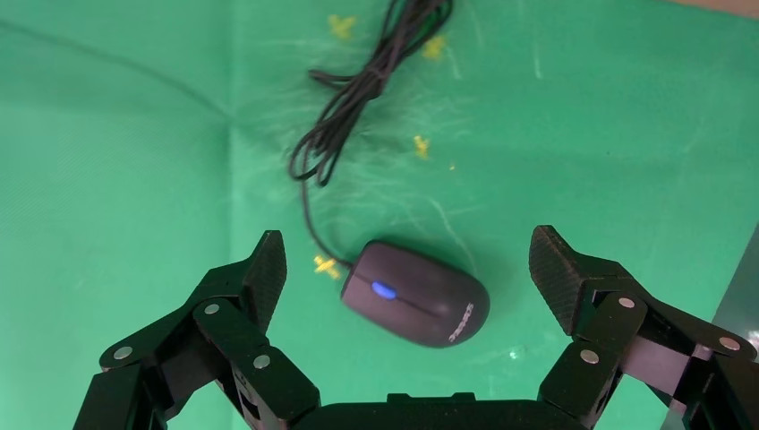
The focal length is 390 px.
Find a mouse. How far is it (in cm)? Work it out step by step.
Position in the image: (415, 294)
Edge pixels: (351, 267), (480, 326)
Apparent span = √((480 − 351)² + (326 − 267)²) = 142 px
Actual span ≈ 10.3 cm
Distance = focal length × actual span / apparent span = 390 × 10.3 / 142 = 28.3 cm
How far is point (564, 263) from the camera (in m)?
0.122
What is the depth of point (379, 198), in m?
0.258
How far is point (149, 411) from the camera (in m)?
0.081
